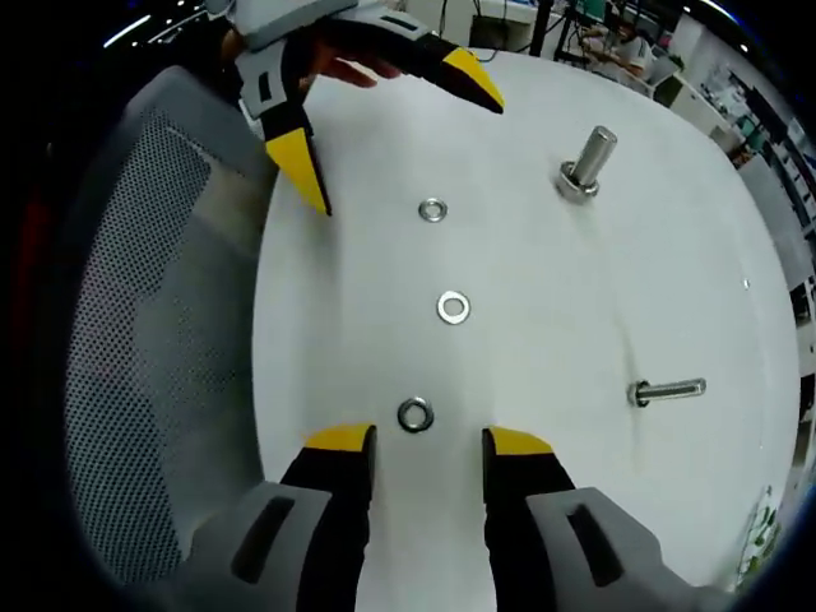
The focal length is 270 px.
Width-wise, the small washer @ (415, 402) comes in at 1.9 cm.
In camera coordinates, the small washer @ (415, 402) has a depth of 13.8 cm.
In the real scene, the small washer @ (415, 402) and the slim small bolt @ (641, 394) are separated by 14.7 cm, point to point.
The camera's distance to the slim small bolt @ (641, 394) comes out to 12.3 cm.
